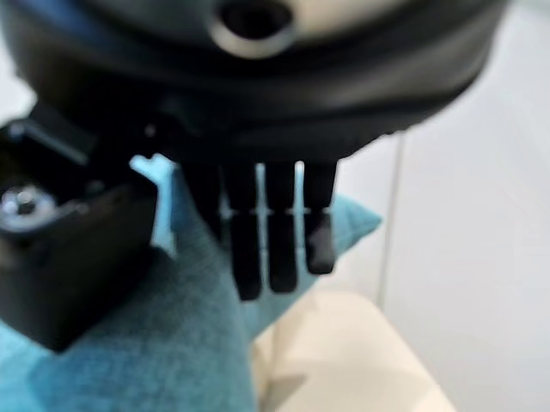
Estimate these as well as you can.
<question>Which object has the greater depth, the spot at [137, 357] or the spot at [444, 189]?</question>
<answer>spot at [444, 189]</answer>
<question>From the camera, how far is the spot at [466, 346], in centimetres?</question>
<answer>66.9</answer>
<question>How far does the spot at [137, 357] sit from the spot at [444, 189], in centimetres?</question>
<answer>75.4</answer>
